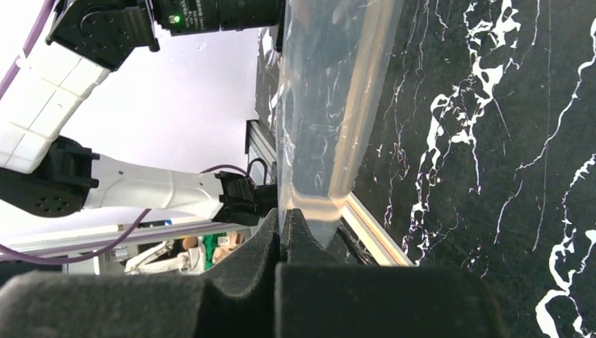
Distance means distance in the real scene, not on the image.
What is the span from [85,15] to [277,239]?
0.30 metres

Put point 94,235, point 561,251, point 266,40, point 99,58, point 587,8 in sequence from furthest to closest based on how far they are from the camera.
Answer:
point 94,235
point 266,40
point 99,58
point 561,251
point 587,8

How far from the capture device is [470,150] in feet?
0.90

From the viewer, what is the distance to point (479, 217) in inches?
10.70

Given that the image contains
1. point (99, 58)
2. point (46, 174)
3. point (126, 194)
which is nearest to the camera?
point (99, 58)

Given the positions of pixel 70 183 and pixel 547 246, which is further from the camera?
pixel 70 183

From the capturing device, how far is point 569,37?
204 millimetres

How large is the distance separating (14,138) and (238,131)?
55.6 centimetres

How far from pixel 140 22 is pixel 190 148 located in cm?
59.3

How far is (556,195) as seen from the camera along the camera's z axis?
0.710 feet

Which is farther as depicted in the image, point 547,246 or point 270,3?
point 270,3

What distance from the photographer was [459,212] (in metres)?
0.29

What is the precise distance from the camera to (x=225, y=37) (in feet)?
2.56

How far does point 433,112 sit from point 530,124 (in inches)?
3.51

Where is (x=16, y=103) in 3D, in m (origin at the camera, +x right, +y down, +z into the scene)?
(-0.277, -0.064, 0.346)

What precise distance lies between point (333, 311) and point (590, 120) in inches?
9.34

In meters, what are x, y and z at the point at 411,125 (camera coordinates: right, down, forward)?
(0.110, -0.042, 0.337)

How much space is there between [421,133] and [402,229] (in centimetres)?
10.3

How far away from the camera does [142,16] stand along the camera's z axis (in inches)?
12.02

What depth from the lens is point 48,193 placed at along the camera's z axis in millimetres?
420

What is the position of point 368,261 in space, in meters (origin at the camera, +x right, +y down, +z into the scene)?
(0.086, 0.112, 0.422)

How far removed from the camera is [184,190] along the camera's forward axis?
0.54 m

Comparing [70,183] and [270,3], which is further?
[70,183]
